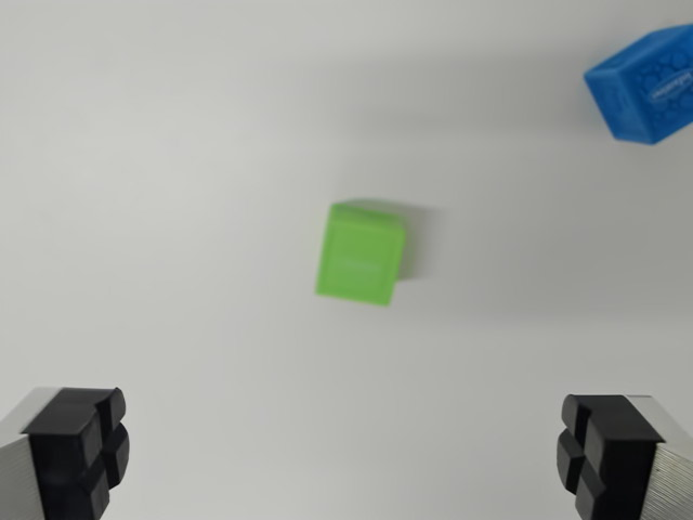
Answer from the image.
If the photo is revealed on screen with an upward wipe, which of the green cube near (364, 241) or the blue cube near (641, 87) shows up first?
The green cube
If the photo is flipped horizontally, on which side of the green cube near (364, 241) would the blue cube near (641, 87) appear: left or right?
Left
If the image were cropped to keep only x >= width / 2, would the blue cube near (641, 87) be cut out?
No
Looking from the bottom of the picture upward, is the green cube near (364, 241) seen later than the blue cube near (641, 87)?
No
